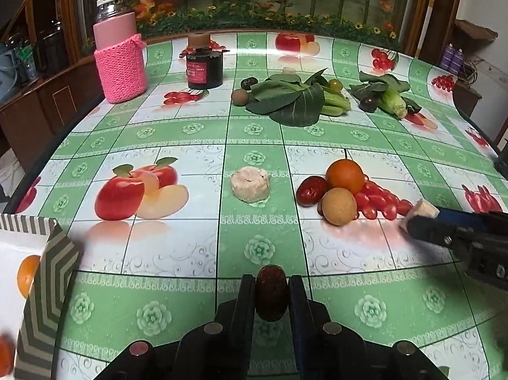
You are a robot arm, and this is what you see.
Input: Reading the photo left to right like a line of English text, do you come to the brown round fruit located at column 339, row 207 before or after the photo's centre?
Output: after
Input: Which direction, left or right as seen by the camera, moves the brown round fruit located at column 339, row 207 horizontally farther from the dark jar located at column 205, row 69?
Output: right
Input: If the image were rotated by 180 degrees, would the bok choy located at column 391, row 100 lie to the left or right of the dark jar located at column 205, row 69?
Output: left
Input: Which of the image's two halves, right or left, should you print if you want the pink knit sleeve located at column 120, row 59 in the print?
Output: left
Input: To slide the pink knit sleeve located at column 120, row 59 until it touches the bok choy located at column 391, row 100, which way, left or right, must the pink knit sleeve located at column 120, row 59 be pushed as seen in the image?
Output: right
